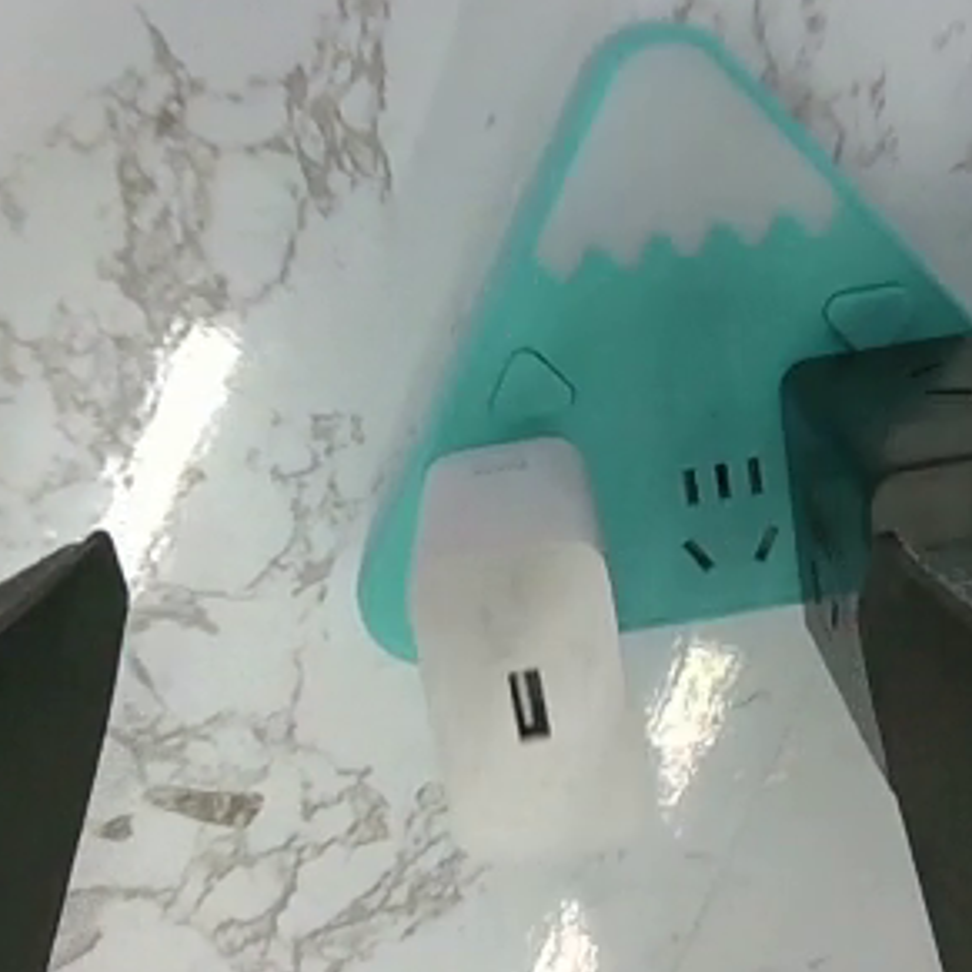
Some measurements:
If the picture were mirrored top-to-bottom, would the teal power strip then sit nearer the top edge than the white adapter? no
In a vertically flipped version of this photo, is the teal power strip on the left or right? right
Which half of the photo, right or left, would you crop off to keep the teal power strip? left
